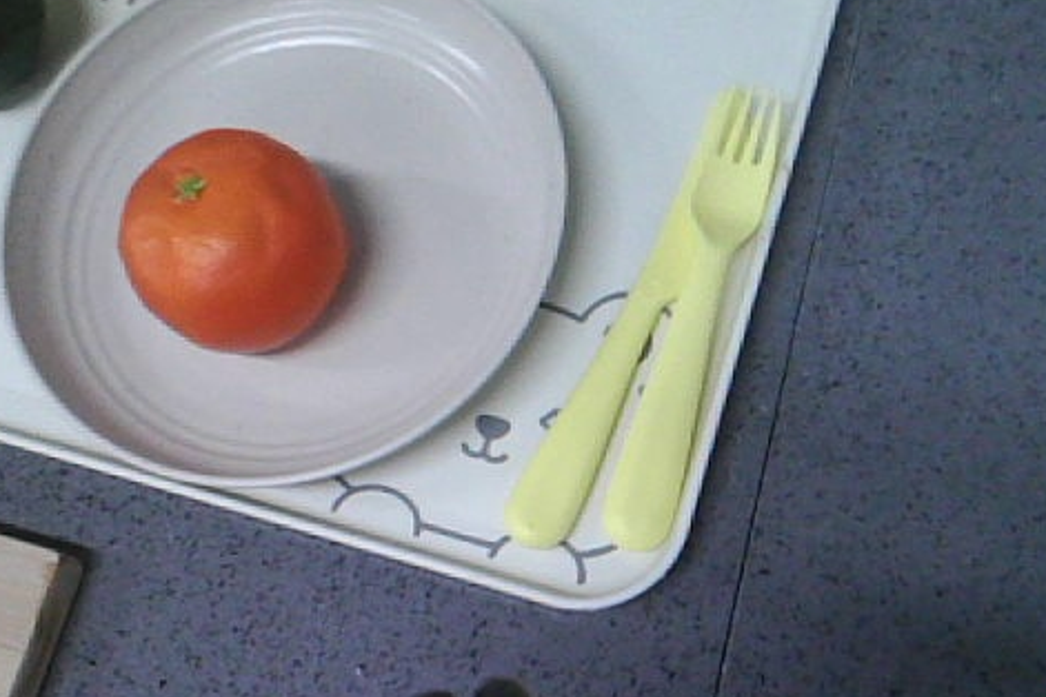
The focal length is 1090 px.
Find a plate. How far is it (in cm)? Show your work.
Pixel: (371, 65)
Edges: (5, 226), (560, 226)
Apparent span = 560 - 5 = 555 px
Real span: about 19.4 cm
Distance = focal length * real span / apparent span = 1090 * 19.4 / 555 = 38.1 cm
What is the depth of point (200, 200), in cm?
33.4
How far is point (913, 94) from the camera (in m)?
0.381
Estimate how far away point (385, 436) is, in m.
0.361
